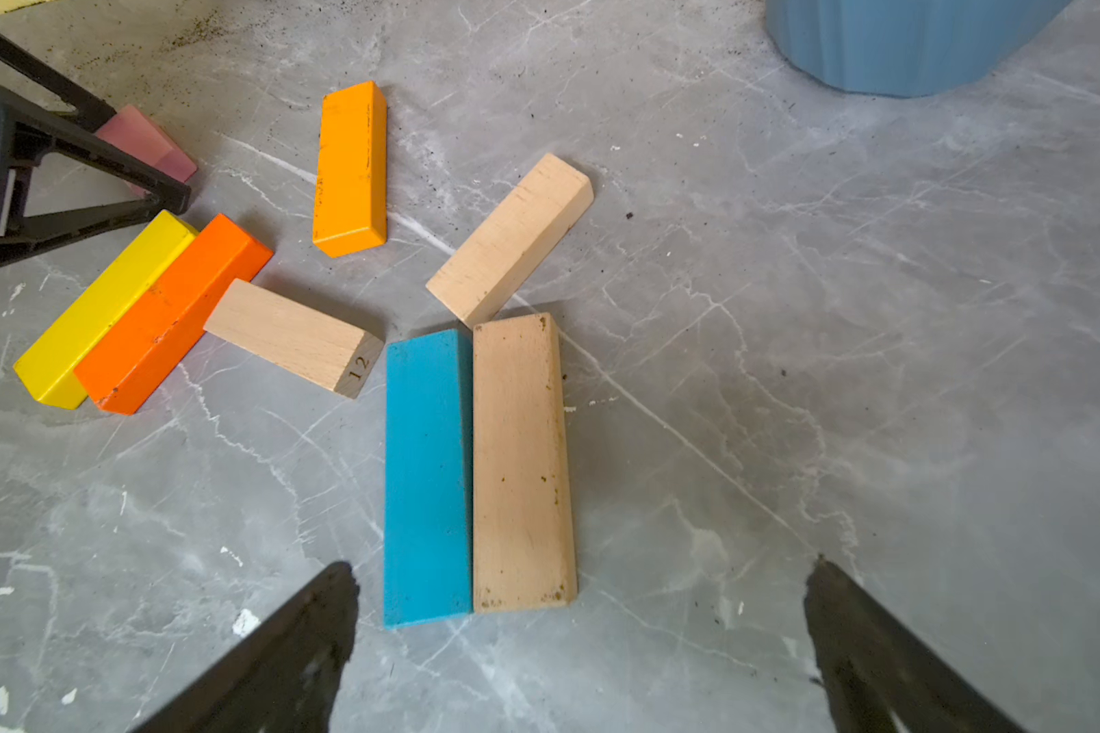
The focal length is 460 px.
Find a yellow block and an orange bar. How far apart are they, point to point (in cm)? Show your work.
Yellow block: at (98, 309), depth ≈ 21.3 cm
Orange bar: at (157, 332), depth ≈ 20.3 cm
Gap in the image plane ≈ 3.7 cm
Depth gap = 21.3 − 20.3 = 1.0 cm
Total distance = √(gap in the image plane² + depth gap²) = √(3.7² + 1.0²) = 3.8 cm
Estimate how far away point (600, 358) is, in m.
0.178
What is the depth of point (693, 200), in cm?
19.5
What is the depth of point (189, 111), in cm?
28.6
